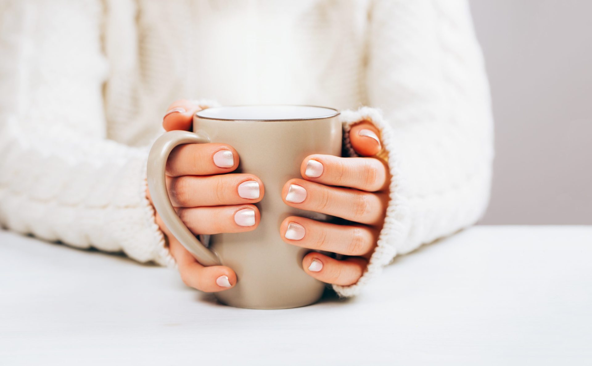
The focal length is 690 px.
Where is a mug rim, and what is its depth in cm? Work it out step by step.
Pixel: (280, 119)
Endpoints: (193, 113), (340, 112)
Size in pixels = √((340 - 193)² + (113 - 112)²) = 147 px
Actual size ≈ 8.3 cm
Depth = focal length · actual size / size in pixels = 690 · 8.3 / 147 = 39.0 cm
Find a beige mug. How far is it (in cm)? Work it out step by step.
Pixel: (274, 166)
Endpoints: (254, 105), (256, 308)
Size in pixels = √((256 - 254)² + (308 - 105)²) = 203 px
Actual size ≈ 11.1 cm
Depth = focal length · actual size / size in pixels = 690 · 11.1 / 203 = 37.7 cm
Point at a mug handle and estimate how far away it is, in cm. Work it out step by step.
Pixel: (163, 194)
Endpoints: (161, 135), (201, 263)
Size in pixels = √((201 - 161)² + (263 - 135)²) = 134 px
Actual size ≈ 7.1 cm
Depth = focal length · actual size / size in pixels = 690 · 7.1 / 134 = 36.6 cm
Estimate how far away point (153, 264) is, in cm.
49.3
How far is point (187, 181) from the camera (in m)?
0.391
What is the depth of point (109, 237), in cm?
49.8
